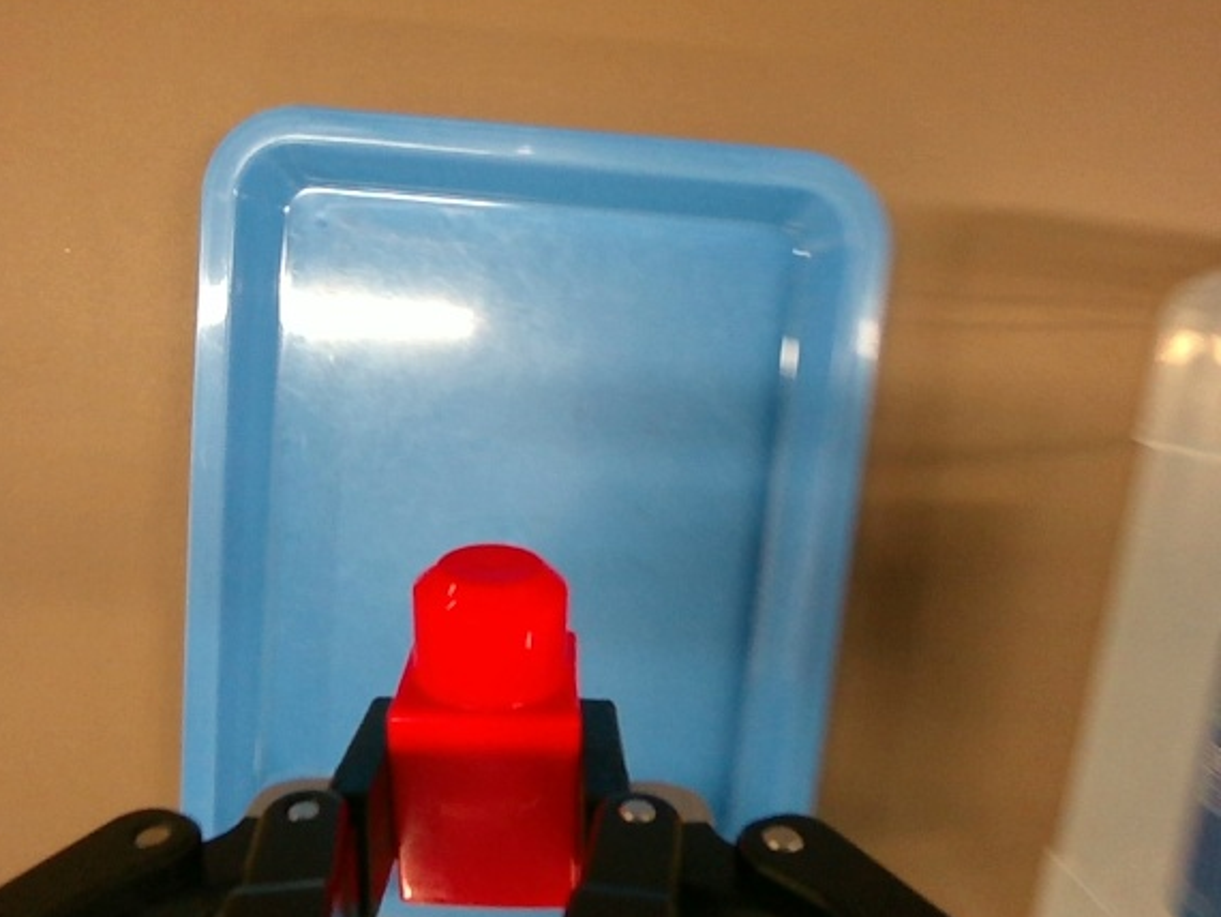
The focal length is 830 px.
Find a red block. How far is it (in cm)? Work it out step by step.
Position in the image: (483, 744)
Edges: (484, 545), (484, 905)
Apparent size = 905 - 545 = 360 px
Actual size ~ 6.1 cm
Depth = focal length * actual size / apparent size = 830 * 6.1 / 360 = 14.1 cm
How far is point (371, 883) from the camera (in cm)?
12.9
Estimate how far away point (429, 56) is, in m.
0.34
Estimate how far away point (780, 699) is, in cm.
34.5
